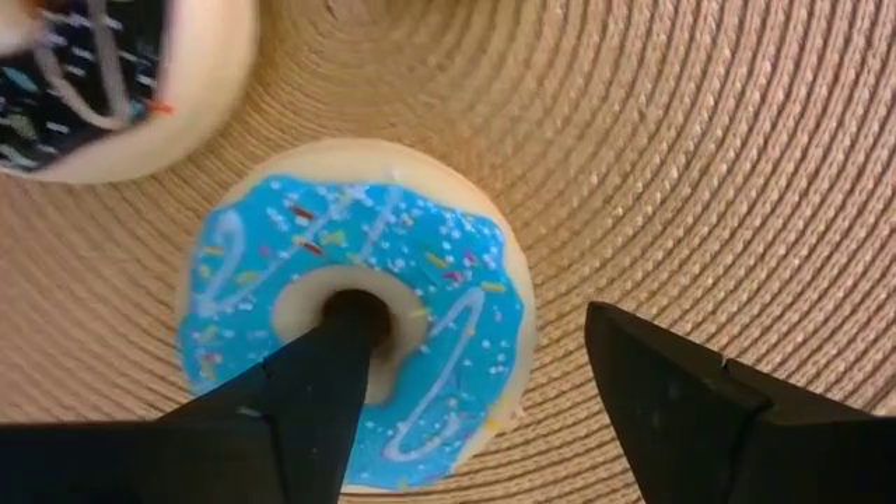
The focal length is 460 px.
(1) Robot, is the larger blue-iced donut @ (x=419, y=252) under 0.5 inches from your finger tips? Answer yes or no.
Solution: No.
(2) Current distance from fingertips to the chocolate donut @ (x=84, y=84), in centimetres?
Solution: 9.6 centimetres.
